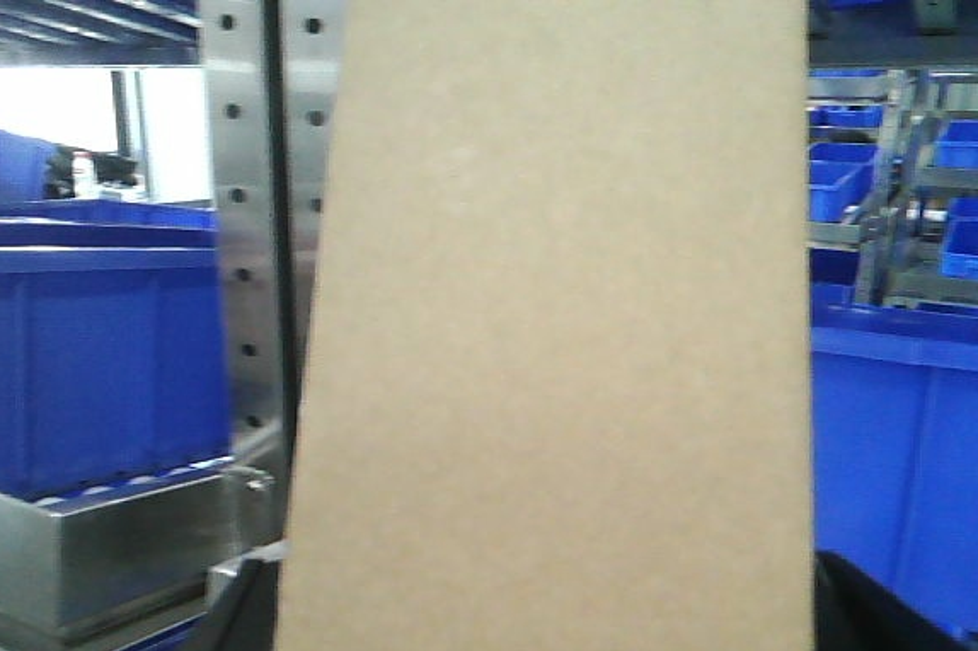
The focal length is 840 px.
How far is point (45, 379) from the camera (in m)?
0.598
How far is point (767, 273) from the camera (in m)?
0.079
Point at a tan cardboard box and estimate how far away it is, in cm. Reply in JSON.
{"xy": [554, 411], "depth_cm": 7.8}
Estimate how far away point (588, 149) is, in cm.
8.1
